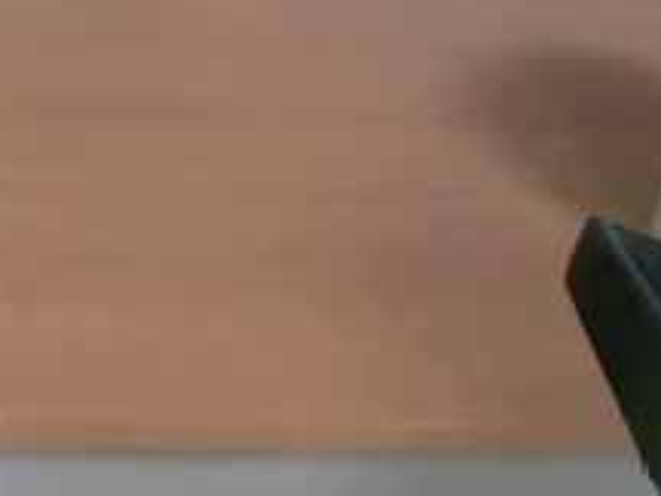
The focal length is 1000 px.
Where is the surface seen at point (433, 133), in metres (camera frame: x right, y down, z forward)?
(0.058, -0.069, 0.637)

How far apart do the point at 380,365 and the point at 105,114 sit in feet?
0.880

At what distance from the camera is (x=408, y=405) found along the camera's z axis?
43.9cm

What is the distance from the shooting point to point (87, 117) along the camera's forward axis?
0.615 metres

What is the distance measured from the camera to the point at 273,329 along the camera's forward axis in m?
0.467

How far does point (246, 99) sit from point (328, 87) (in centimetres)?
5.9

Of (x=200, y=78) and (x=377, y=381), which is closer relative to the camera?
(x=377, y=381)

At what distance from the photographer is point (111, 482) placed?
1.469 feet

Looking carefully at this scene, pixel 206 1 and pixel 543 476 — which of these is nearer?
pixel 543 476

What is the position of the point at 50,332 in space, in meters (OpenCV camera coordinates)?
(-0.129, 0.039, 0.449)

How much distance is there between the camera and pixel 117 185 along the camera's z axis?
0.555 metres

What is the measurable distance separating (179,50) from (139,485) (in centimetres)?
35.6

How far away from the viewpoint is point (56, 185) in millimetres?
549

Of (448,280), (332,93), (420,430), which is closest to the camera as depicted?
(420,430)

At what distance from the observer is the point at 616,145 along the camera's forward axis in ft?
2.099

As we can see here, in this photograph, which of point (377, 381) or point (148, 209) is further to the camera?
point (148, 209)

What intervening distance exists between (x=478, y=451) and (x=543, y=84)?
33.6 cm

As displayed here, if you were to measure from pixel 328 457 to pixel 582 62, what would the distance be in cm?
39.6

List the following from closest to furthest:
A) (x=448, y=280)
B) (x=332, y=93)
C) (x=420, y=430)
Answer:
(x=420, y=430)
(x=448, y=280)
(x=332, y=93)

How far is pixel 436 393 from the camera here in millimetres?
446

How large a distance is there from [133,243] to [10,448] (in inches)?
5.54

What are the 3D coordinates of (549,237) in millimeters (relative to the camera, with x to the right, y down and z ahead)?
(109, -5, 550)

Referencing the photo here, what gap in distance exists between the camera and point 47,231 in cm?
51.2
